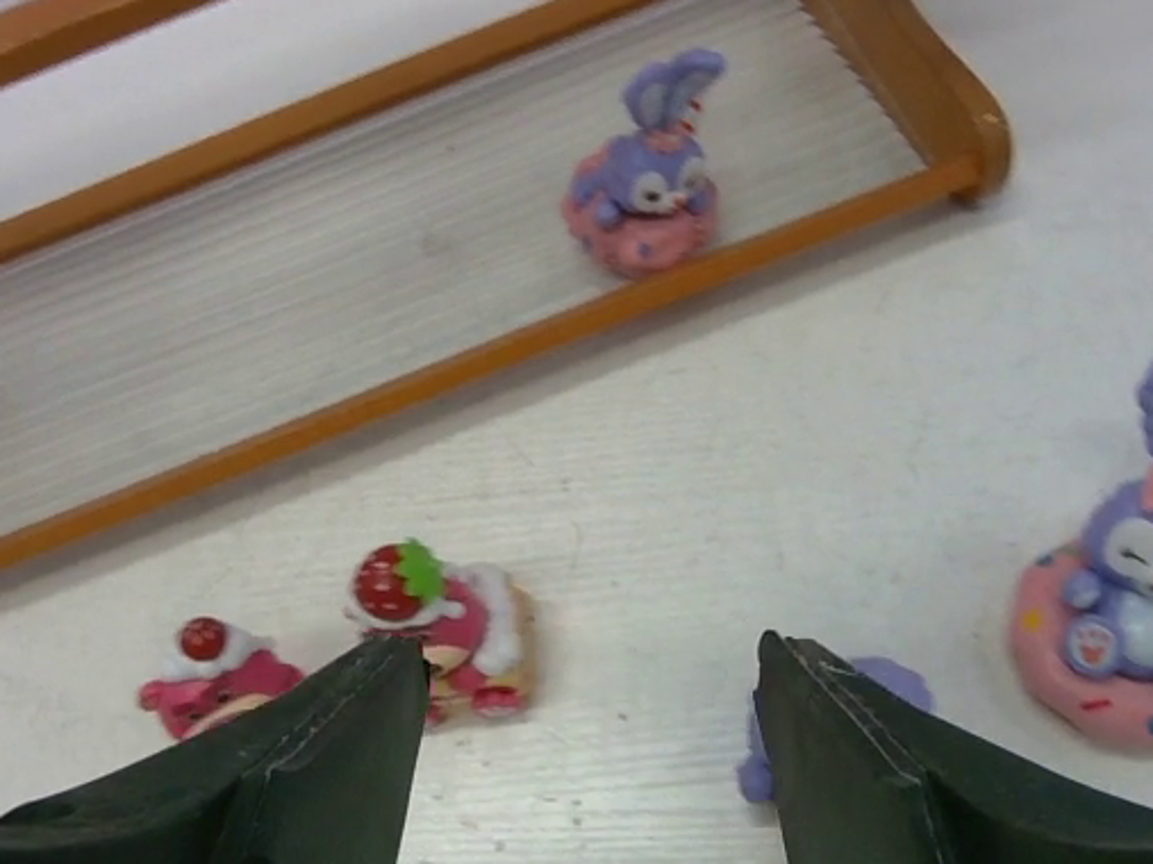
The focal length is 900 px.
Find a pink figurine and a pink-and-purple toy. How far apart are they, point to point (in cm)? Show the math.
Pink figurine: pixel (224, 669), depth ≈ 25.0 cm
Pink-and-purple toy: pixel (637, 208), depth ≈ 31.5 cm
Gap across the image ≈ 19.2 cm
Depth gap = 31.5 − 25.0 = 6.5 cm
Distance = √(gap across the image² + depth gap²) = √(19.2² + 6.5²) = 20.3 cm
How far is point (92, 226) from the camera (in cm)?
41.8
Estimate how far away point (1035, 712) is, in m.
0.254
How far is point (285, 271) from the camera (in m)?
0.393
